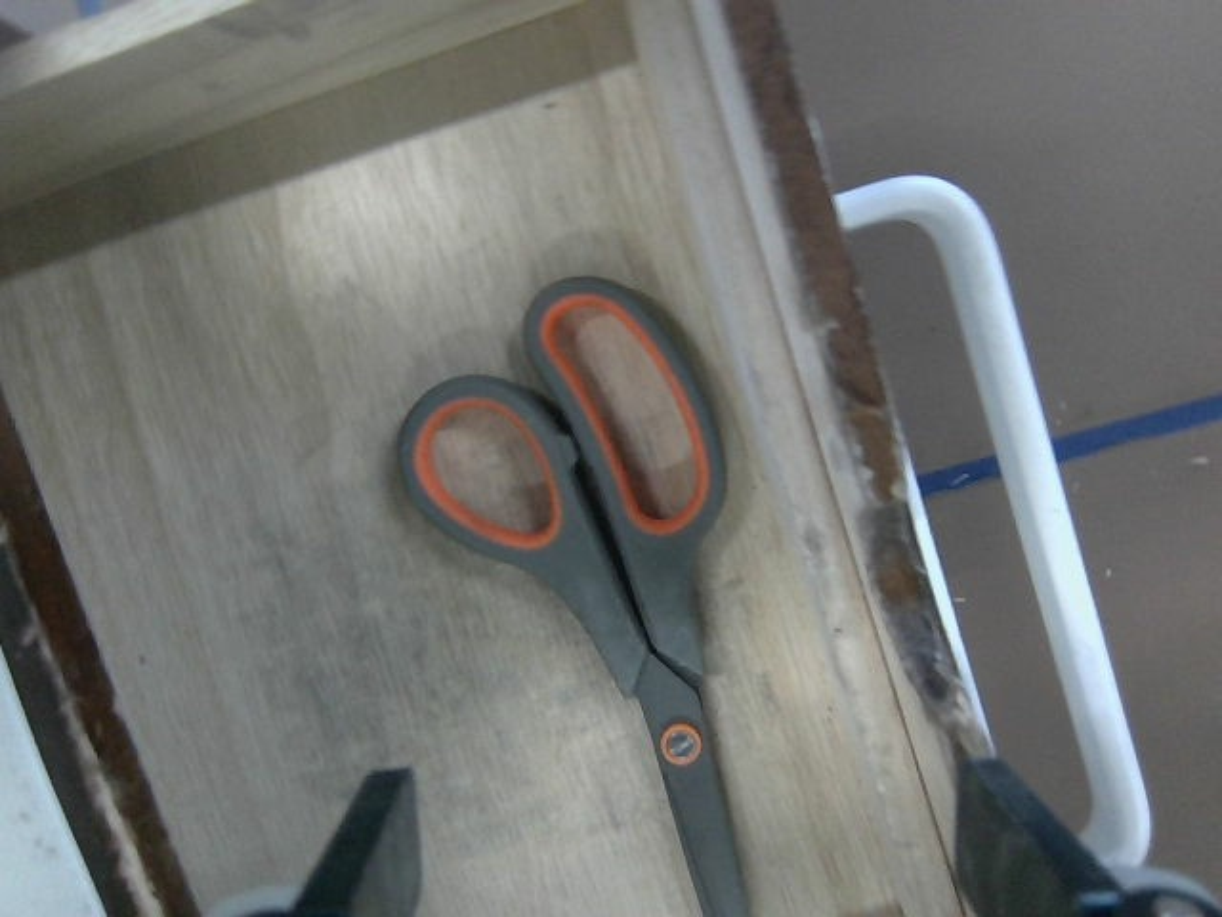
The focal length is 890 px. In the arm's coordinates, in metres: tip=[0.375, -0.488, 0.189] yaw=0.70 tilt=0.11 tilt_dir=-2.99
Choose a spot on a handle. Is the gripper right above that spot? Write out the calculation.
Handle: pixel (621, 383)
Where the gripper would land: (688, 675)
Gap right in the image ≈ -0.016 m
Gap up in the image ≈ 0.075 m
Image right, in the arm's axes = (cos(yaw), sin(yaw)) = (cos(0.70), sin(0.70)) = (0.765, 0.644)
Image up, in the arm's axes = (-sin(yaw), cos(yaw)) = (-0.644, 0.765)
Move = gap right × image right + gap up × image up = -0.016 × (0.765, 0.644) + 0.075 × (-0.644, 0.765) = (-0.061, 0.047) m
Target = tip + move = (0.375, -0.488) + (-0.061, 0.047) = (0.314, -0.441) m
Distance to move = √((-0.061)² + 0.047²) = 0.077 m
Lined up (within 0.02 m)? 0.077 ≥ 0.02, so no
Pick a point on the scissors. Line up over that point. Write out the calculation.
Scissors: pixel (608, 543)
Where the gripper would land: (688, 675)
Gap right in the image ≈ -0.020 m
Gap up in the image ≈ 0.034 m
Image right, in the arm's axes = (cos(yaw), sin(yaw)) = (cos(0.70), sin(0.70)) = (0.765, 0.644)
Image up, in the arm's axes = (-sin(yaw), cos(yaw)) = (-0.644, 0.765)
Move = gap right × image right + gap up × image up = -0.020 × (0.765, 0.644) + 0.034 × (-0.644, 0.765) = (-0.037, 0.013) m
Target = tip + move = (0.375, -0.488) + (-0.037, 0.013) = (0.338, -0.475) m
Distance to move = √((-0.037)² + 0.013²) = 0.039 m
Lined up before moving (within 0.02 m)? 0.039 ≥ 0.02, so no
